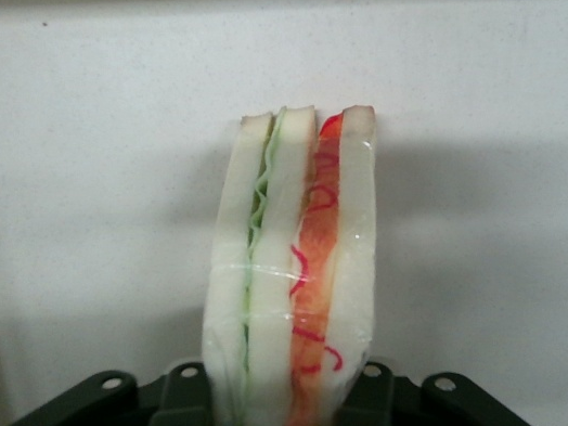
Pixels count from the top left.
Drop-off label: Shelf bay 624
Q: What advance is still needed to bring the fingertips level with the spot at (500,99)?
A: ~1.8 cm.
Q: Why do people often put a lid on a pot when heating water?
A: A lid keeps heat and steam in, so the water boils sooner.
Q: how much sideways and how much vertical for the gripper to target the sandwich at (299,284)
A: 0.4 cm to the right / 3.8 cm up.
Q: Please give the horizontal and the vertical move that line up the jaws with the spot at (500,99).
A: 8.1 cm to the right / 9.1 cm up.
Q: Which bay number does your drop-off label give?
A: Bay 624
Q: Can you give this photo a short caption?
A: A wrapped sandwich stands between a robot's gripper fingers against a plain pale background.
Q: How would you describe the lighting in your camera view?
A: Dim, with soft shadows
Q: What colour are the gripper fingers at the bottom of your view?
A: Black
